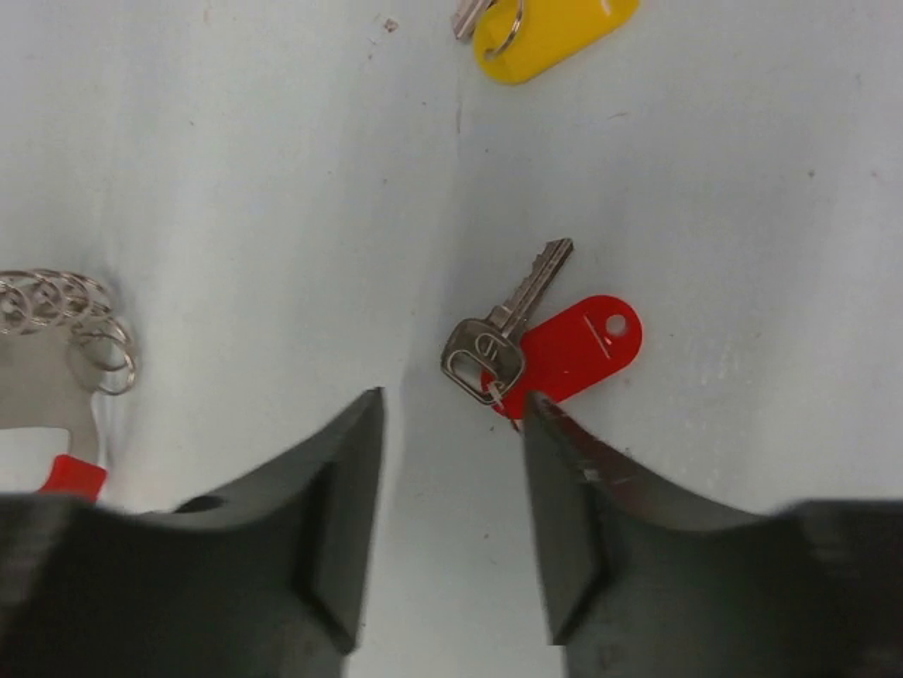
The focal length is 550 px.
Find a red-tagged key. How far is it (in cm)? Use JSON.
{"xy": [594, 338], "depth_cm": 15.6}
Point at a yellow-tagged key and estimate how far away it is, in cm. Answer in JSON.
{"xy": [556, 28], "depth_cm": 14.8}
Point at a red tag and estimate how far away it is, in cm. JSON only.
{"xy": [74, 476], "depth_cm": 18.7}
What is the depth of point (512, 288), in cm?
16.2
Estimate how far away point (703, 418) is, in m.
0.152
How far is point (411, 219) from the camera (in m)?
0.168
